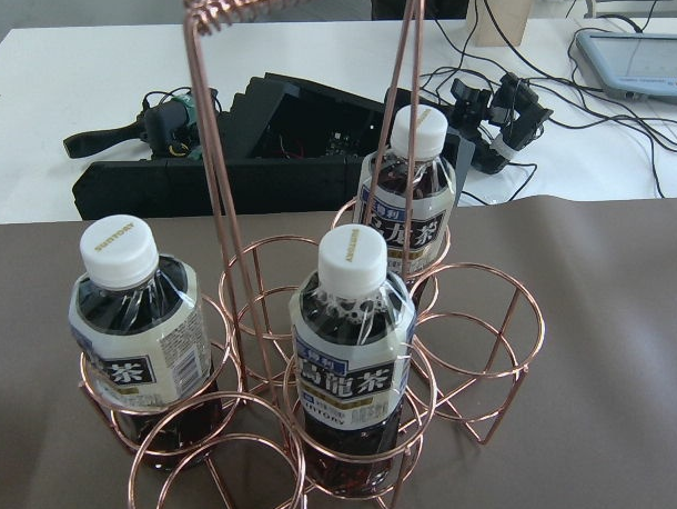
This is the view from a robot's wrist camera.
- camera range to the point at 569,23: 111.8 cm
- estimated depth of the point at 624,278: 49.6 cm
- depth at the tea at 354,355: 23.3 cm
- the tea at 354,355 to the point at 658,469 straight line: 29.0 cm
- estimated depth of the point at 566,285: 48.9 cm
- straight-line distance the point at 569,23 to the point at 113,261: 119.1 cm
